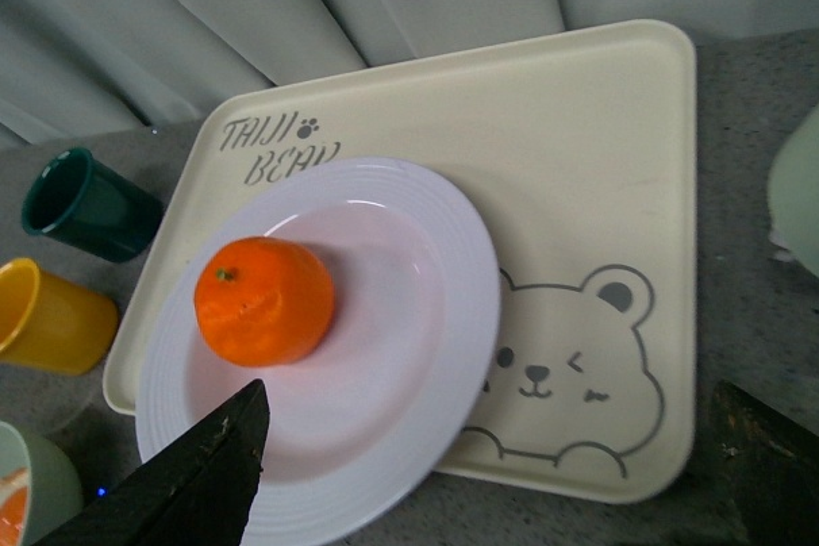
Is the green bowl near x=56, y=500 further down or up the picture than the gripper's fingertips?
down
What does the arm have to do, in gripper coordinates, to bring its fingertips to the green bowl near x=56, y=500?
23.3 cm to the left, 20.6 cm down, 13.1 cm forward
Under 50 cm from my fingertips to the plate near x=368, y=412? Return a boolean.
true
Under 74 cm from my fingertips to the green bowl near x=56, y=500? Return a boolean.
true
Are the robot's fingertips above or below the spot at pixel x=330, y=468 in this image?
above
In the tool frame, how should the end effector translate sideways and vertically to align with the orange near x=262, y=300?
9.7 cm to the left, 8.2 cm down
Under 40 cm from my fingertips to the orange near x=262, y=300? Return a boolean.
true
